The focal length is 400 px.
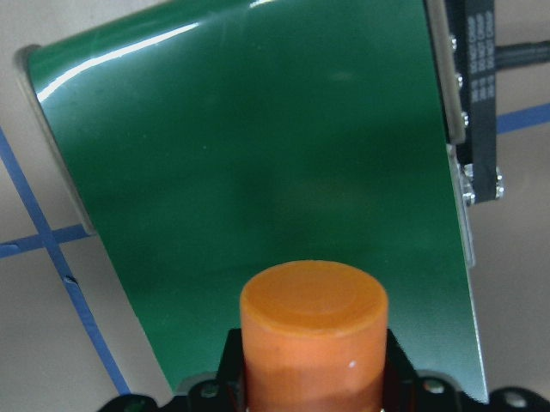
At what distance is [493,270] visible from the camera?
238mm

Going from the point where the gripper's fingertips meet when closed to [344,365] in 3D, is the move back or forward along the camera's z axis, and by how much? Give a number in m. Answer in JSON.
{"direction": "back", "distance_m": 0.051}

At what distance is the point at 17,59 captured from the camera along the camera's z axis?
155 millimetres

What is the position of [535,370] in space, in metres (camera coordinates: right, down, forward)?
(0.168, 0.106, 0.258)

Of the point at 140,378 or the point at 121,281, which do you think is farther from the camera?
the point at 140,378

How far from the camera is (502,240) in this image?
232 mm

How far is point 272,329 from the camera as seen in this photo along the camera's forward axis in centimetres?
11.2

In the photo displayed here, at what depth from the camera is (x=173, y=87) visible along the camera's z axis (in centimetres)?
15.0

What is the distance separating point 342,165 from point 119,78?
3.59 inches

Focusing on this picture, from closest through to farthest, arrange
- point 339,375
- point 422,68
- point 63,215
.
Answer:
point 339,375, point 422,68, point 63,215

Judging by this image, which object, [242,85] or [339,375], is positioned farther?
[242,85]

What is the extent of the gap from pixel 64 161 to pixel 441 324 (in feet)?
0.571

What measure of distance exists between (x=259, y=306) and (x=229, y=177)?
60mm

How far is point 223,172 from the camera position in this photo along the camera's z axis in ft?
0.523

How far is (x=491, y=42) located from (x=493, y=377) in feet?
0.719

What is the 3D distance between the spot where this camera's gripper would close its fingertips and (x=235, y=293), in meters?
0.040

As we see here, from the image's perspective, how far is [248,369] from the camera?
0.400 ft

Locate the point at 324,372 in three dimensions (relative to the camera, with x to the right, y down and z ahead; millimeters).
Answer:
(13, 45, 109)

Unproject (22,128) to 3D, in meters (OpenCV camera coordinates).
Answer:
(-0.155, -0.048, 0.242)

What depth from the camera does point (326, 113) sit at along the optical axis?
148mm

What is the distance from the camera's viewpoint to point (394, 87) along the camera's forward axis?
143mm

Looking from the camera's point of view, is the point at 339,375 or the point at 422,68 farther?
the point at 422,68

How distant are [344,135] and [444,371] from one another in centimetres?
11.8

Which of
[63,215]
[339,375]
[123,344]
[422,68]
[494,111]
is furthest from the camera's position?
[123,344]

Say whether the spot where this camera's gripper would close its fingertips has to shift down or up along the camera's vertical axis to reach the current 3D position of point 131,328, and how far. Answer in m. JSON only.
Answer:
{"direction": "down", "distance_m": 0.029}

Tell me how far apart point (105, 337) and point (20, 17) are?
0.698 ft

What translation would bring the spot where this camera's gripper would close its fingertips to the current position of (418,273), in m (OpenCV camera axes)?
(0.047, -0.030, 0.006)
